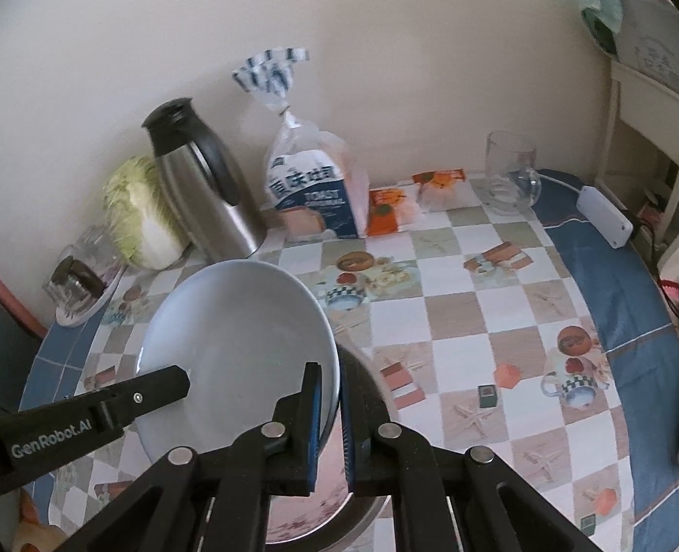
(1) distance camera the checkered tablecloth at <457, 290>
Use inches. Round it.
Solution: 14 in
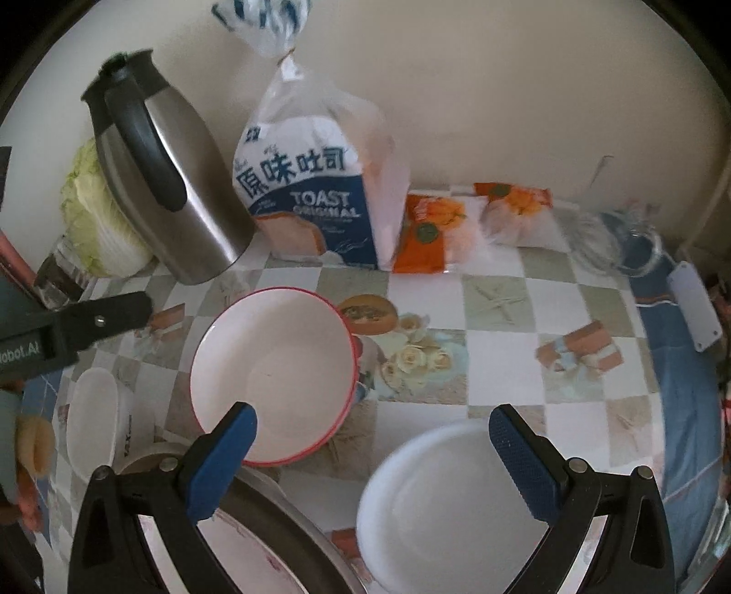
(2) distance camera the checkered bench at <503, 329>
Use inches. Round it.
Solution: 9 in
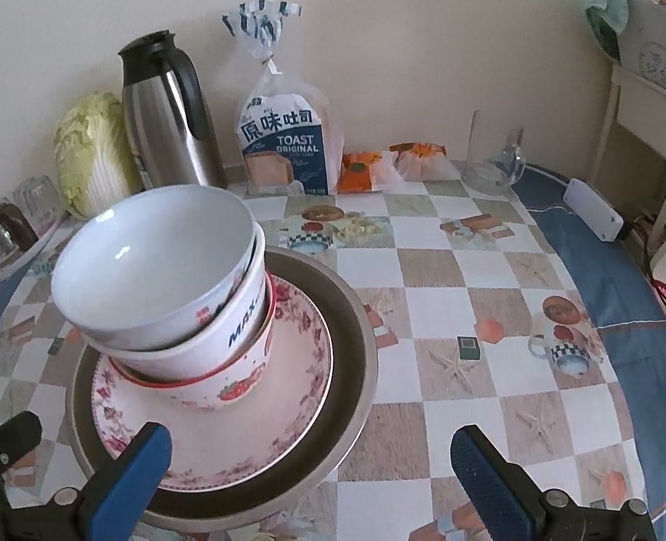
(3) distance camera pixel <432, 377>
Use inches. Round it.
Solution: 10 in
